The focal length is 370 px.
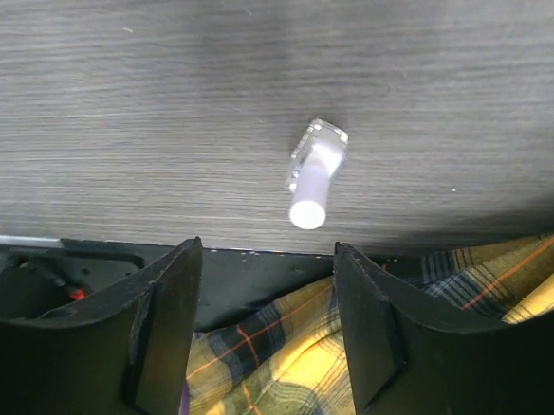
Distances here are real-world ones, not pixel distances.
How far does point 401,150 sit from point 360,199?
1.57 inches

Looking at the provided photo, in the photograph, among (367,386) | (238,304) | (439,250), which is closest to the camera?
(367,386)

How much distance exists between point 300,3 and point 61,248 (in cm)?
26.3

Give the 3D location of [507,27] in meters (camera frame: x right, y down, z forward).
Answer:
(0.102, -0.080, 0.164)

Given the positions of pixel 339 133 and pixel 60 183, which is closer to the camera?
pixel 339 133

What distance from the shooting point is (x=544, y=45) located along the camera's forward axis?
165mm

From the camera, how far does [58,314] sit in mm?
76

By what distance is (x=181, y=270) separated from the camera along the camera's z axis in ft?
0.374

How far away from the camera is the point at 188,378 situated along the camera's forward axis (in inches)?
13.04

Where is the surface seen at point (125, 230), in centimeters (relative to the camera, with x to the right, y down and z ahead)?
(-11.4, 1.7, 27.7)

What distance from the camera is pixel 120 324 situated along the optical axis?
0.231ft

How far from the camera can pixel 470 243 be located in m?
0.235

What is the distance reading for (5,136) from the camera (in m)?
0.243

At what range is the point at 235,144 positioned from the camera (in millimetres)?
220

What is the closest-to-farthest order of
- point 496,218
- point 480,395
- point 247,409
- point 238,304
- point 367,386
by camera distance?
point 480,395 < point 367,386 < point 496,218 < point 247,409 < point 238,304

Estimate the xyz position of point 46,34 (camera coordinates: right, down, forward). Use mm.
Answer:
(-124, -94, 198)

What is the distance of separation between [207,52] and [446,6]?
114mm

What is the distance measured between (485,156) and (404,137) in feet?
0.147

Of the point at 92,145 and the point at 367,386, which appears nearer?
the point at 367,386

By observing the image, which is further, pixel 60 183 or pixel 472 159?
pixel 60 183

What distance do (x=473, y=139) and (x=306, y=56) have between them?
98 millimetres

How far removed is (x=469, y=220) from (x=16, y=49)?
0.281 metres

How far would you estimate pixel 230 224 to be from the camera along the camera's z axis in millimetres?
257
